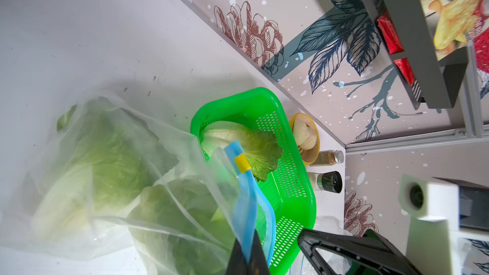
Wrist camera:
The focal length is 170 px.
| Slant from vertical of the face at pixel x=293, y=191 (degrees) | 12 |
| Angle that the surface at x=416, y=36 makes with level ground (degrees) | 72 |
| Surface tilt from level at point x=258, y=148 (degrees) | 20 |
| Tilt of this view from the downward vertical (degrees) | 39 |
